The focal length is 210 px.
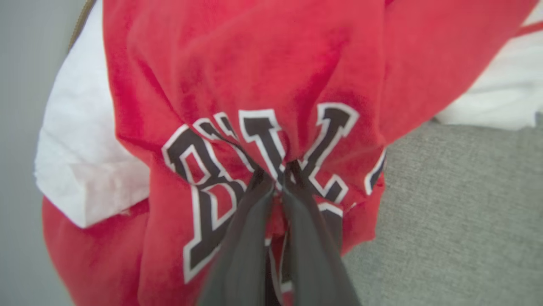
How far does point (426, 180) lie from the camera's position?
9.1 centimetres

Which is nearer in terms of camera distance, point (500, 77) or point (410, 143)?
point (500, 77)

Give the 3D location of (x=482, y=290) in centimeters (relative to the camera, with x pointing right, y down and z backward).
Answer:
(9.9, 6.7, -8.9)

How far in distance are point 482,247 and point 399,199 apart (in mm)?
43

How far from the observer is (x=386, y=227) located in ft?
0.311

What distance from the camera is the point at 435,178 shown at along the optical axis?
91mm

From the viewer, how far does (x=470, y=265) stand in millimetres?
90

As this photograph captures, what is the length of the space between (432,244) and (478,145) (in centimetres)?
4.9

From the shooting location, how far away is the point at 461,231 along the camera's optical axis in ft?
0.294

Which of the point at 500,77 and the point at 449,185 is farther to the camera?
the point at 449,185

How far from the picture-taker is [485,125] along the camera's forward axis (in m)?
0.085

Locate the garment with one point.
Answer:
(254,85)

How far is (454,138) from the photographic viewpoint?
0.089 m

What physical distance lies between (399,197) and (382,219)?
0.012 meters

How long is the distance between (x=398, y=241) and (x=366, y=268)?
0.020 m

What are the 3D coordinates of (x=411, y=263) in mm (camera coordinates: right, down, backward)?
(65, 55, -94)

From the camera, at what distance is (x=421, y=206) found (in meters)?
0.092
